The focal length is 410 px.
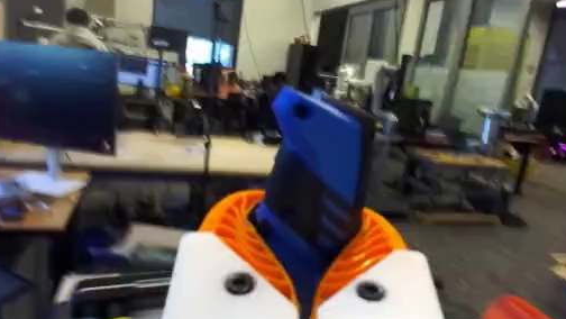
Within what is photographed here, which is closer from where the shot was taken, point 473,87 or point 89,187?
point 89,187

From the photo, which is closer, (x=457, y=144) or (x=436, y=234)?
(x=436, y=234)

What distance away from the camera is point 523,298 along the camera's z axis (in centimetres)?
284.8

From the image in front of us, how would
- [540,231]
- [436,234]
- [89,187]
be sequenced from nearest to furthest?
[89,187] → [436,234] → [540,231]

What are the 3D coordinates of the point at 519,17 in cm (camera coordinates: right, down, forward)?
(296.5, -178.4, 508.0)

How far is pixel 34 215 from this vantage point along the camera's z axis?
133.4cm

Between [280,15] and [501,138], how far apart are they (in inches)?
148.20

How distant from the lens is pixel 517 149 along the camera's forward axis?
4845 millimetres

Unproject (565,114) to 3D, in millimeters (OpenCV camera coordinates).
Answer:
(4048, -653, 5747)

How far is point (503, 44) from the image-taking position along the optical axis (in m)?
5.21

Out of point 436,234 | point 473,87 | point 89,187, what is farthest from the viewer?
point 473,87

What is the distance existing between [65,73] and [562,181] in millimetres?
6426

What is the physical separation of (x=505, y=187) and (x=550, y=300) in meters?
2.01

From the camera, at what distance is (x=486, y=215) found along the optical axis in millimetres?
4378

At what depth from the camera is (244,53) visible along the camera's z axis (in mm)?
6442

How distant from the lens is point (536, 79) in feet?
19.01

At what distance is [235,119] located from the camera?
3778mm

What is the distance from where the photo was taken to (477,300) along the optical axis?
274.0cm

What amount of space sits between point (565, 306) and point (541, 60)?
13.764 feet

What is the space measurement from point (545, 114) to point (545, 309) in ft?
13.15

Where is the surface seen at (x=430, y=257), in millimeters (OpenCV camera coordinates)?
(1216, 812, 3321)

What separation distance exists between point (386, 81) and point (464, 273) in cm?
217.0

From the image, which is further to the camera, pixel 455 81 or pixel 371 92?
pixel 455 81
